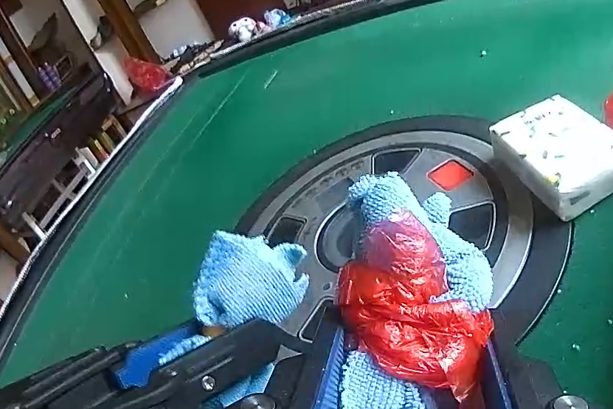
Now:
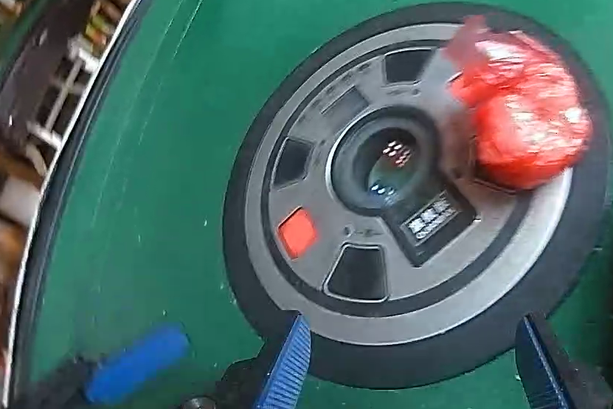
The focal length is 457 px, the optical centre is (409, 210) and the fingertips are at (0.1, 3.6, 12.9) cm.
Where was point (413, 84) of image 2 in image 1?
[399, 175]
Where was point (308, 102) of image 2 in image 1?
[305, 190]
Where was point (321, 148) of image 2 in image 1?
[311, 223]
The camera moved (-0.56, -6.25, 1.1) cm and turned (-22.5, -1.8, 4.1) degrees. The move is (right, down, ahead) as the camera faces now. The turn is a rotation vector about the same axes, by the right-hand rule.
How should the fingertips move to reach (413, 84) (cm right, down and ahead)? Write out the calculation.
Match in image 1: (399, 175)
Lens distortion: small
With the camera's turn undone = (399, 175) rotated by (22.5, 1.8, -4.1) degrees = (403, -21)
Disparity in y = -21 - 84 = -105 px
Pixels from centre = -21 - 210 = -231 px
Depth = (focal length * move down - pixels from centre * move ahead) / disparity = (457 * (-6.25) - (-231) * 1.1) / (-105) = (-2856.25 - (-254.1)) / (-105) = -2602.15 / (-105) = 24.8 cm
Right of the camera = (x - centre x) * depth / focal length = (413 - 409) * 24.8 / 457 = 0.2 cm
Down from the camera = (y - centre y) * depth / focal length = (84 - 210) * 24.8 / 457 = -6.8 cm
From the fingertips = (right, down, depth) - fingertips = (0.2, -6.8, 24.8) - (0.1, 3.6, 12.9) = (0.1, -10.4, 11.9) cm
Between the fingers? no
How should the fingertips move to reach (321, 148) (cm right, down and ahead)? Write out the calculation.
Match in image 1: (311, 223)
Lens distortion: small
With the camera's turn undone = (311, 223) rotated by (22.5, 1.8, -4.1) degrees = (315, 44)
Disparity in y = 44 - 148 = -104 px
Pixels from centre = 44 - 210 = -166 px
Depth = (focal length * move down - pixels from centre * move ahead) / disparity = (457 * (-6.25) - (-166) * 1.1) / (-104) = (-2856.25 - (-182.6)) / (-104) = -2673.65 / (-104) = 25.7 cm
Right of the camera = (x - centre x) * depth / focal length = (321 - 409) * 25.7 / 457 = -4.9 cm
Down from the camera = (y - centre y) * depth / focal length = (148 - 210) * 25.7 / 457 = -3.5 cm
From the fingertips = (right, down, depth) - fingertips = (-4.9, -3.5, 25.7) - (0.1, 3.6, 12.9) = (-5.0, -7.1, 12.8) cm
Between the fingers? no
